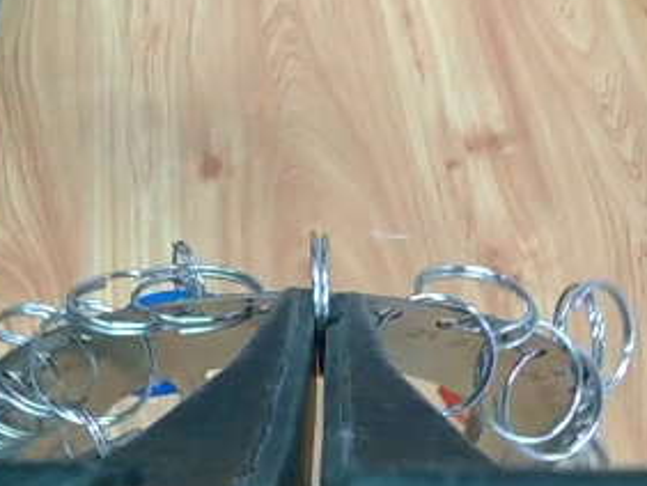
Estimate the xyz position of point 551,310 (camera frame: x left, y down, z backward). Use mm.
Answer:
(-125, 37, -487)

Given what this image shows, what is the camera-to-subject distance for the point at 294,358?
0.112 metres

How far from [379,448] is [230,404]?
1.9cm

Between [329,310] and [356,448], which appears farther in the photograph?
[329,310]

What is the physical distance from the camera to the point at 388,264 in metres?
0.477

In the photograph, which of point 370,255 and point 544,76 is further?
point 544,76

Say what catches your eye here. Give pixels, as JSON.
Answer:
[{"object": "keyring", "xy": [320, 257]}]

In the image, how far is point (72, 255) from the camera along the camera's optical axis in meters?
0.436

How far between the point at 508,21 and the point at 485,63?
0.047 meters

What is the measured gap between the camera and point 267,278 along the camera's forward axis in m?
0.455

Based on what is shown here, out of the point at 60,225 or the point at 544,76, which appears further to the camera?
the point at 544,76

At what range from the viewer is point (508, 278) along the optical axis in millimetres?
491

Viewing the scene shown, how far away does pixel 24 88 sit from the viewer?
476mm

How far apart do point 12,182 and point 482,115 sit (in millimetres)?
275

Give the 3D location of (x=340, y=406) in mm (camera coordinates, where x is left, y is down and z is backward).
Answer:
(-2, 17, -95)

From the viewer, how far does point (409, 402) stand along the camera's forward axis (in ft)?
0.316

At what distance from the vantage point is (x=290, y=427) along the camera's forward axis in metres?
0.090

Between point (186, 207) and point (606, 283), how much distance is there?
0.236 m
